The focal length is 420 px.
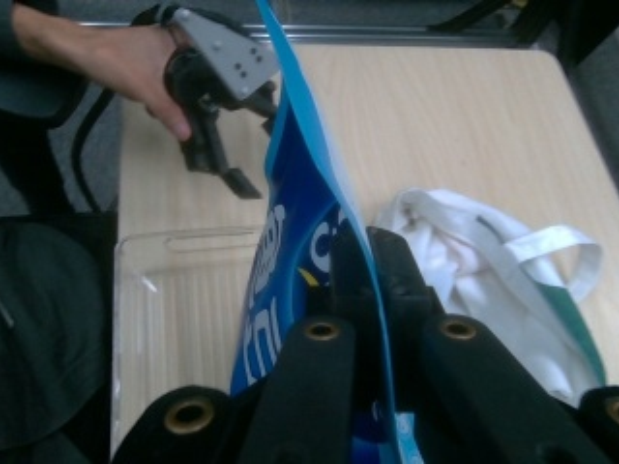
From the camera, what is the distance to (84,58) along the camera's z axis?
0.344 metres

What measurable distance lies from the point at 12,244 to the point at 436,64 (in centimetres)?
55.0

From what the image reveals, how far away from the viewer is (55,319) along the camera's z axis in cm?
42.4

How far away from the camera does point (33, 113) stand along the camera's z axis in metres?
0.383

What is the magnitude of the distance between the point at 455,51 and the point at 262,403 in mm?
616

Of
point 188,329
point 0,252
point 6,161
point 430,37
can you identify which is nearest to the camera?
point 188,329

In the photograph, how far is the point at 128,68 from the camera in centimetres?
34.2

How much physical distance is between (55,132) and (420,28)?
45.64 inches

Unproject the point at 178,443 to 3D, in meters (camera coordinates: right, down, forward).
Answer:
(-0.016, 0.027, 0.053)

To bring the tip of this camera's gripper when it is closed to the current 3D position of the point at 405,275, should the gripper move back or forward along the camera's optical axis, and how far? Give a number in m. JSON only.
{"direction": "back", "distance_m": 0.026}

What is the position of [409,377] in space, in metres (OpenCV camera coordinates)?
(0.019, 0.027, 0.078)

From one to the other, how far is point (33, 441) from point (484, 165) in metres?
0.549

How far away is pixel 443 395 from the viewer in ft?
0.205

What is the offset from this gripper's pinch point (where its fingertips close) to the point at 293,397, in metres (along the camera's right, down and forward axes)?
(-0.015, 0.014, -0.056)

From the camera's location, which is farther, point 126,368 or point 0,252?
point 0,252

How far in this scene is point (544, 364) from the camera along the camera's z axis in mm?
341

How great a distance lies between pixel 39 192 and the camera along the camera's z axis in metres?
0.582

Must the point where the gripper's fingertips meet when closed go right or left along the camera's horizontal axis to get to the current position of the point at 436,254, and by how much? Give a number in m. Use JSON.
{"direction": "right", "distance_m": 0.113}

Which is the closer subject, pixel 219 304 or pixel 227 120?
pixel 219 304

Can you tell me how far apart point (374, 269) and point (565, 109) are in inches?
23.69

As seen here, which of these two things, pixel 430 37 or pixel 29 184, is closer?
pixel 29 184

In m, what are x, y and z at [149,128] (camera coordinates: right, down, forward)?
(-0.172, -0.112, 0.459)

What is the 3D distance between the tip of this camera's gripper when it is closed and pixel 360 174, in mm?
373

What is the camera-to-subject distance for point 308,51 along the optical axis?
533mm

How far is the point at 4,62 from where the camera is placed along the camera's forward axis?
389 millimetres

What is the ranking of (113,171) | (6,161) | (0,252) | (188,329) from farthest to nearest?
(113,171) → (6,161) → (0,252) → (188,329)

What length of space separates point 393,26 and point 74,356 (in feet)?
4.552
